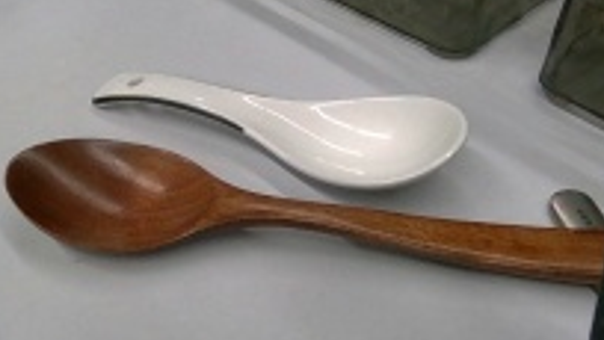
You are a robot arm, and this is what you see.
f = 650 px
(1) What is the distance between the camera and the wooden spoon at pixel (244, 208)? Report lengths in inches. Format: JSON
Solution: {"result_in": 7.3}
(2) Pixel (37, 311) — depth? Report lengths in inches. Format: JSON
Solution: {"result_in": 6.9}
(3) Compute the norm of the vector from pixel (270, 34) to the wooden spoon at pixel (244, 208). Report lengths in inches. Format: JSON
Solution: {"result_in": 4.1}
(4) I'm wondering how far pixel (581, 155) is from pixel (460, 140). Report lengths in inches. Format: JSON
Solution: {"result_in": 2.1}
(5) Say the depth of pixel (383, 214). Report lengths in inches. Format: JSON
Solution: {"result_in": 7.3}
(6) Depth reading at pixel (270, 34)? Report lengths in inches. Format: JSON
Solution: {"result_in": 10.5}
